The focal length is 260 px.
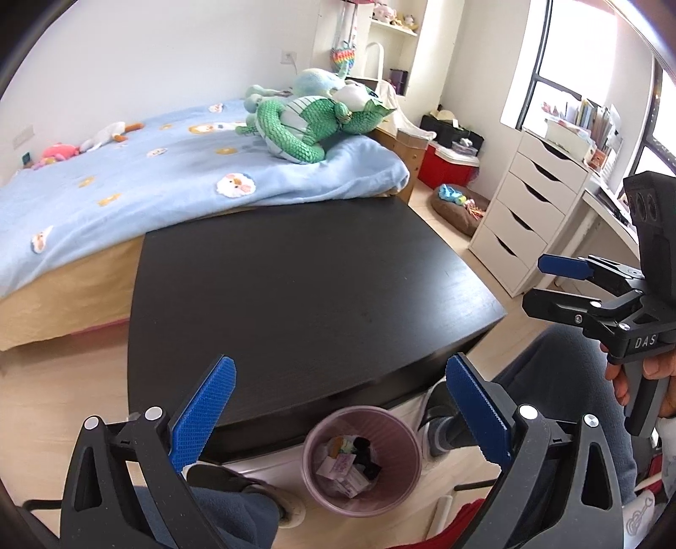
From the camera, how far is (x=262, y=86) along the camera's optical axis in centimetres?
112.2

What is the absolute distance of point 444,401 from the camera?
60.5 centimetres

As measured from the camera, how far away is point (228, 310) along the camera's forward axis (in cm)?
32.8

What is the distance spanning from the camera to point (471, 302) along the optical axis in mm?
405

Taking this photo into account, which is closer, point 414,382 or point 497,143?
point 414,382

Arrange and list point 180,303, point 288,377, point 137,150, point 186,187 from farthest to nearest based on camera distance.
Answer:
point 137,150
point 186,187
point 180,303
point 288,377

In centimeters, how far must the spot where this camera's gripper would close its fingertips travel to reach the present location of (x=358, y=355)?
19.1

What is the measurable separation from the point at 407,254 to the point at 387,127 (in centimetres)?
48.0

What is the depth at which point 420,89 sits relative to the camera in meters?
1.338

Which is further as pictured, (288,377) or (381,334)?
(381,334)

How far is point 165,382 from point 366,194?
0.541m

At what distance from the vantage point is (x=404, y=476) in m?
0.386

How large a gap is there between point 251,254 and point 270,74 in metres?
1.371

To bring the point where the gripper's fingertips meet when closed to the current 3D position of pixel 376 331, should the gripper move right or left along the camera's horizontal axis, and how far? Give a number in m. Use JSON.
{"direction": "right", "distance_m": 0.048}

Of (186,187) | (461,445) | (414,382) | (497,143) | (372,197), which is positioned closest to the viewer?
(461,445)

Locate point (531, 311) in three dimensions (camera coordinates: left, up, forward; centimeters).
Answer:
(-11.7, -1.5, 12.8)

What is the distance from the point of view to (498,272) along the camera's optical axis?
3.518 feet

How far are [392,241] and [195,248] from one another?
36.1 cm

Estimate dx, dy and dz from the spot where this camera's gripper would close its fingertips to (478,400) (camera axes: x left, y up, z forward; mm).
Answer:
(-51, -7, -51)

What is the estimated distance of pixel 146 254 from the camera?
14.56 inches

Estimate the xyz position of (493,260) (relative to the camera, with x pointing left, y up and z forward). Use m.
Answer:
(-0.725, 0.125, 1.087)

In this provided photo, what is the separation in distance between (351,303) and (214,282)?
0.671ft

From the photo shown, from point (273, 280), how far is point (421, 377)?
0.380m

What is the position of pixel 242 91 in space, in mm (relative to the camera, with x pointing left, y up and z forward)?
(565, 1117, 1099)

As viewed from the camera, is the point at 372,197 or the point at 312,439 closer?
the point at 312,439

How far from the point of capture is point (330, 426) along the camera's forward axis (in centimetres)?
44.9

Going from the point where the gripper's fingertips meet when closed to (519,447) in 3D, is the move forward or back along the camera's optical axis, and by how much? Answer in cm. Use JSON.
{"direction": "back", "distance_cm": 7.9}
